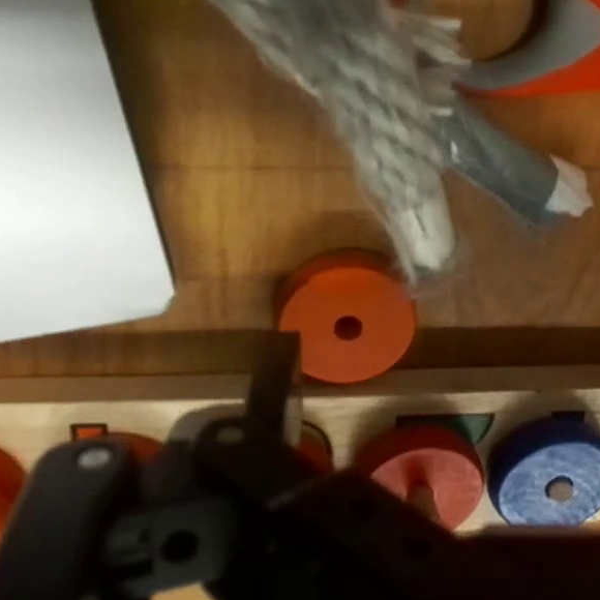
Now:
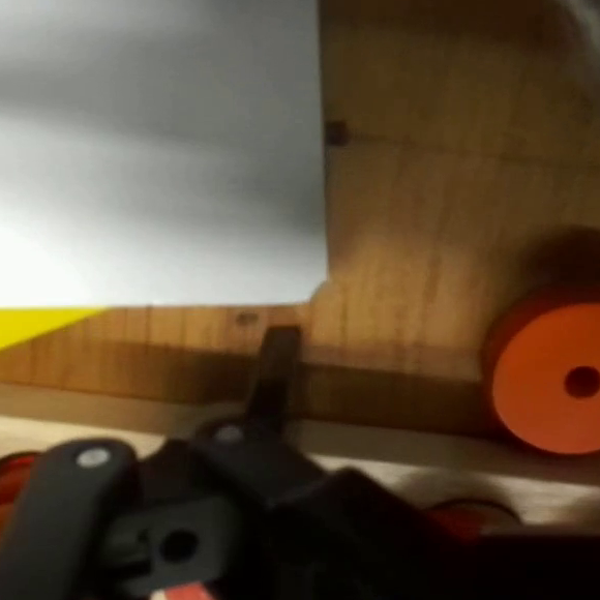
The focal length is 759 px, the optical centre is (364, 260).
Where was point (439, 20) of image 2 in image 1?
[180, 73]
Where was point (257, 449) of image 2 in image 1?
on the gripper
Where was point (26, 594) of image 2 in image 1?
on the gripper
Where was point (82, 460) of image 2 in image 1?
on the gripper
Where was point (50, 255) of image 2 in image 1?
out of view
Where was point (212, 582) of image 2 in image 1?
on the gripper
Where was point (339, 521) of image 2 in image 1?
on the gripper
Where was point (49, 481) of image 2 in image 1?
on the gripper
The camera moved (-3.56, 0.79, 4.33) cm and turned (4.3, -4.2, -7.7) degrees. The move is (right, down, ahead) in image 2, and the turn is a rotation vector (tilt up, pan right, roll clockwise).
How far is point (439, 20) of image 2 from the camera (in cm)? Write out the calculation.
Match in image 1: (180, 73)
Lens distortion: small
Without the rotation = (180, 73) rotated by (-4.3, 4.2, 7.7) degrees = (262, 116)
Shift in x = 262 - 439 = -177 px
Pixels from centre = 262 - 364 = -102 px
Depth = (focal length * move right - pixels from centre * move ahead) / shift = (759 * (-3.56) - (-102) * 4.33) / (-177) = (-2702.04 - (-441.66)) / (-177) = -2260.38 / (-177) = 12.8 cm
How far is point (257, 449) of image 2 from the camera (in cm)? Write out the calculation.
Match in image 1: it moves with the camera, so can't triangulate
Estimated depth ~ 11.1 cm
